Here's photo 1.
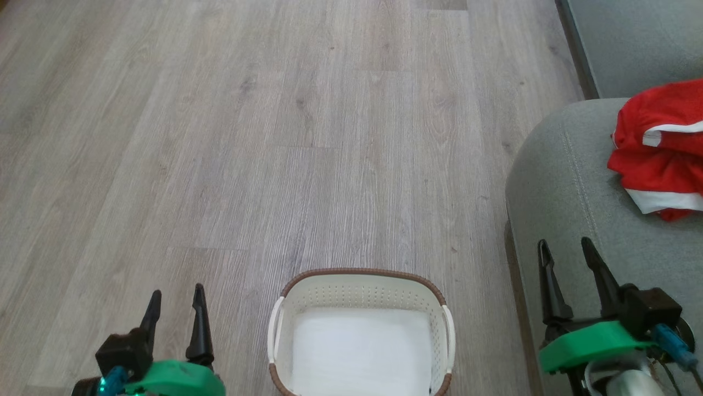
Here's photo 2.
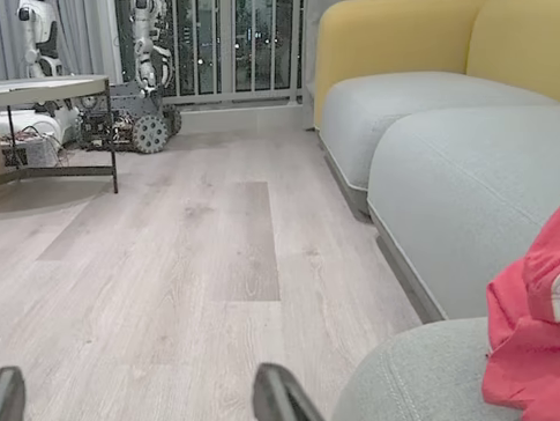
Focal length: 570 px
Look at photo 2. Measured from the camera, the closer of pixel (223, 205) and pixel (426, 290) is pixel (426, 290).
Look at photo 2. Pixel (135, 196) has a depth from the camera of two hundred thirty-seven centimetres.
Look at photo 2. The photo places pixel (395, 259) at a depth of one hundred fifty-one centimetres.
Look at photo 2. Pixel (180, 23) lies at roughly four hundred centimetres from the camera.
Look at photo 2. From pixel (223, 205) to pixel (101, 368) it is one hundred seventeen centimetres.
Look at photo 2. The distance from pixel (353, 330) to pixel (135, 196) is one hundred thirty-six centimetres.
